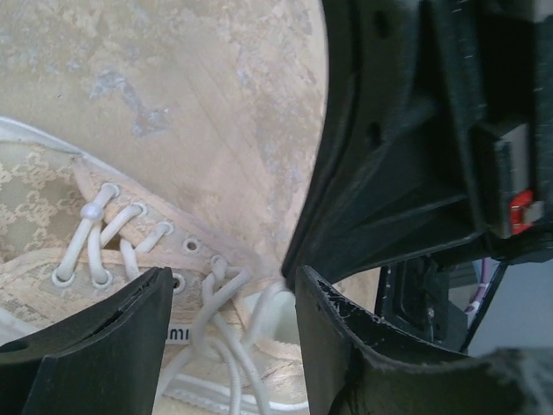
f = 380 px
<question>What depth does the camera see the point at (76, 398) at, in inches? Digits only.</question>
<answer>2.5</answer>
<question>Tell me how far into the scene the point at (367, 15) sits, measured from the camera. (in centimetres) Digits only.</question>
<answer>10.7</answer>
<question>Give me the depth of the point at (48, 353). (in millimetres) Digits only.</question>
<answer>61</answer>
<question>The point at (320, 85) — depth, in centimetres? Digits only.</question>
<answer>41.3</answer>
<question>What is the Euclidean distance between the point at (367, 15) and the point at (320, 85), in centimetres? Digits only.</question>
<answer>31.6</answer>
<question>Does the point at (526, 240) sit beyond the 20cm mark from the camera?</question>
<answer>yes</answer>
